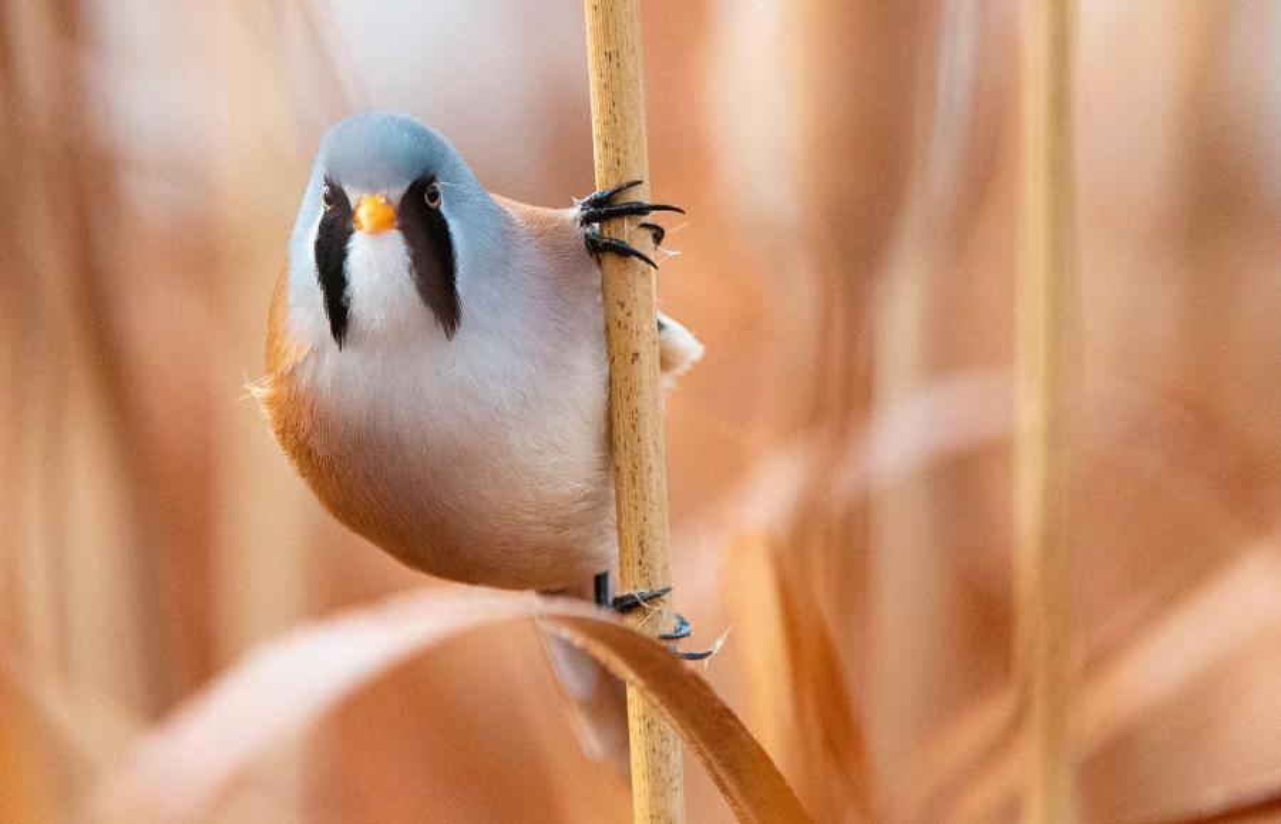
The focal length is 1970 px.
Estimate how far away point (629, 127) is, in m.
0.242
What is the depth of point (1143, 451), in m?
0.311
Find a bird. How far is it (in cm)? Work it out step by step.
Position in the image: (451, 363)
Edges: (353, 115), (691, 653)
Span in the image = √((691 - 353)² + (653 - 115)²) = 635 px
True span ≈ 8.7 cm
Distance from the camera = focal length × true span / span in the image = 1970 × 8.7 / 635 = 27.0 cm
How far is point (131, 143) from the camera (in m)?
0.332
